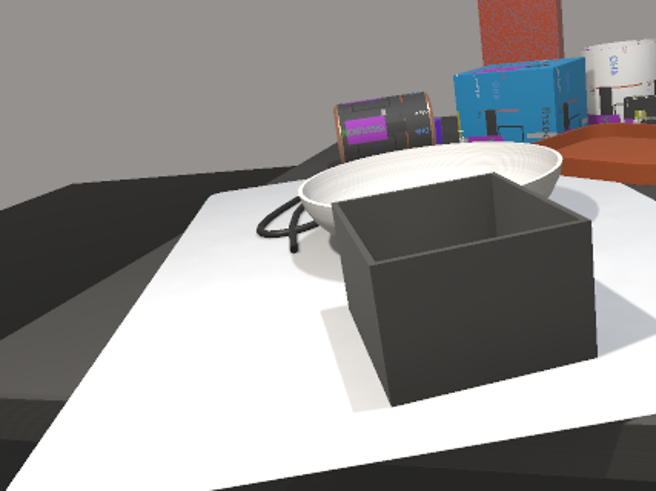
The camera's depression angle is 17°.
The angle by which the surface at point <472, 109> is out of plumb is 0°.
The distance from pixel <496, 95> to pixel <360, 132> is 15.8 centimeters.
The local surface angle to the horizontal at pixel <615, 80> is 88°.
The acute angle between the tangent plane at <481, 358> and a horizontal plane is 90°.
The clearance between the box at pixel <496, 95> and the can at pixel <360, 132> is 3.2 centimeters.
